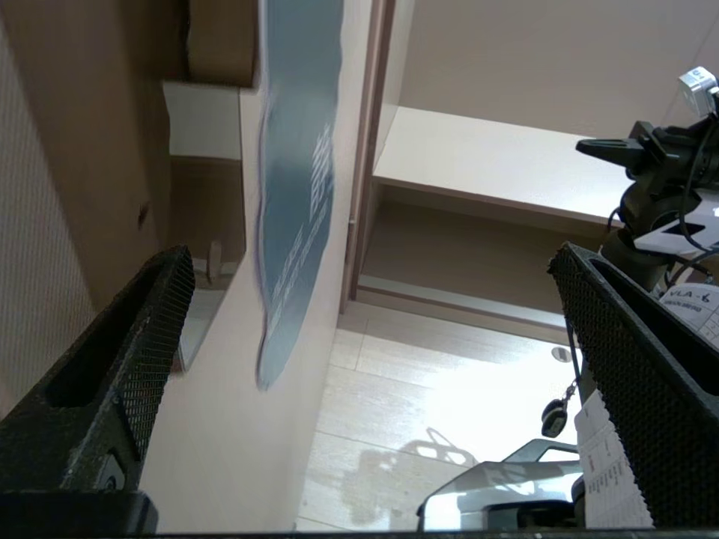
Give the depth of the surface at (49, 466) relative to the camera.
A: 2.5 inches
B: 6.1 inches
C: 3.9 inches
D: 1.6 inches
A
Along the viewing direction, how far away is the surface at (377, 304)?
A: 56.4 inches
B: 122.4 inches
A
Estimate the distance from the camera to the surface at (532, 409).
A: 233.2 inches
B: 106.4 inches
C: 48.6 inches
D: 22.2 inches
C
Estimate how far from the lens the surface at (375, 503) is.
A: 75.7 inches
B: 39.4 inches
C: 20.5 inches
B
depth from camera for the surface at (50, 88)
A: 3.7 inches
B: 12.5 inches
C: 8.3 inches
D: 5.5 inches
A
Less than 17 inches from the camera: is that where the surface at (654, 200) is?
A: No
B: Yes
A
